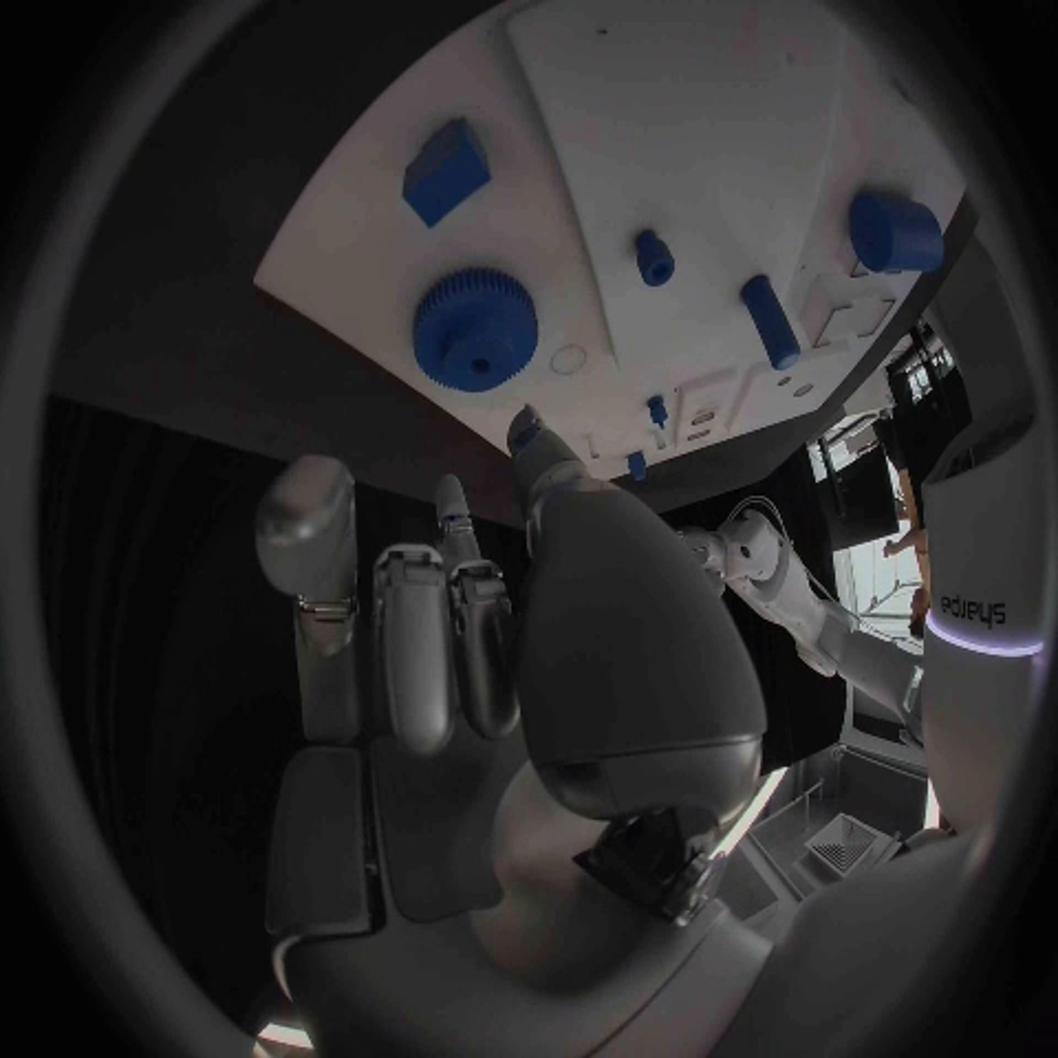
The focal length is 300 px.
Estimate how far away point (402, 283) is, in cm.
10.3
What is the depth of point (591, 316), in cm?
13.9
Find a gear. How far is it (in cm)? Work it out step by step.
Location: (474, 325)
Edge pixels: (474, 267), (474, 391)
Size in pixels = 391 - 267 = 124 px
True size ≈ 5.1 cm
Distance from the camera = focal length · true size / size in pixels = 300 · 5.1 / 124 = 12.3 cm
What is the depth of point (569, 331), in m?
0.148
